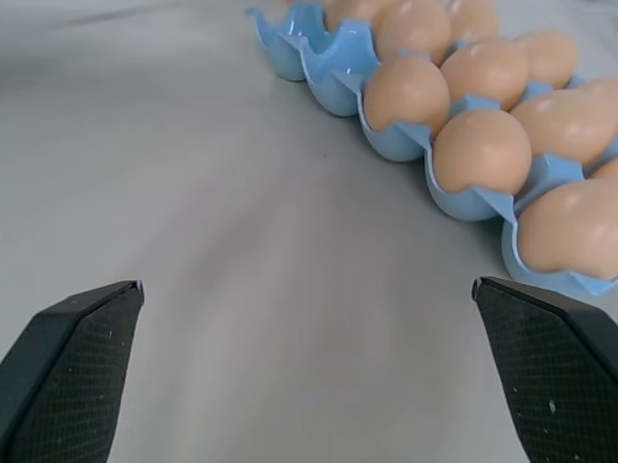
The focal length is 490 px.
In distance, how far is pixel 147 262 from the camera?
0.615ft

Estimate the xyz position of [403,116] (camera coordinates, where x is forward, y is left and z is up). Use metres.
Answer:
(0.229, -0.043, 0.053)

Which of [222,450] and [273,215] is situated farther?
[273,215]

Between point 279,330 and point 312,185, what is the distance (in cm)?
8.6

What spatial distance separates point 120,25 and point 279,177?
166 millimetres

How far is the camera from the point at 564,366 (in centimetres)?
7.3

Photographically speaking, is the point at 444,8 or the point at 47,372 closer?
the point at 47,372

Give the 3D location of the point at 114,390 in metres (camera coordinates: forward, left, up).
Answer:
(0.084, 0.035, -0.028)

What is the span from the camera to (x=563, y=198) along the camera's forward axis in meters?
0.202

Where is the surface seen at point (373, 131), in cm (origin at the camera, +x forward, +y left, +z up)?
(24.4, -3.1, 4.9)

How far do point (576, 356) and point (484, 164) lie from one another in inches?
5.78

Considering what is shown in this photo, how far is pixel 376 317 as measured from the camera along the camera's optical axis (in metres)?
0.186

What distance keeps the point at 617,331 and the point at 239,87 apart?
0.251 meters

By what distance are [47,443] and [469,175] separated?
18.8 centimetres

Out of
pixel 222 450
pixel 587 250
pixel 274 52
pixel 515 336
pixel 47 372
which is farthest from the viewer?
pixel 274 52

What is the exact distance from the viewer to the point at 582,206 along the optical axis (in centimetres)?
19.7

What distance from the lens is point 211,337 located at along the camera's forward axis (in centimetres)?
16.8

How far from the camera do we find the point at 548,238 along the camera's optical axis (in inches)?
8.03

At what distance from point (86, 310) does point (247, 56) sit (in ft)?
0.881

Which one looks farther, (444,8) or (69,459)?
(444,8)

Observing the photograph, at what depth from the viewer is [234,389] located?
155 millimetres

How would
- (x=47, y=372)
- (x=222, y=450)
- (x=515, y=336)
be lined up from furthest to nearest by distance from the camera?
(x=222, y=450)
(x=515, y=336)
(x=47, y=372)

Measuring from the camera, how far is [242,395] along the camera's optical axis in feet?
0.507
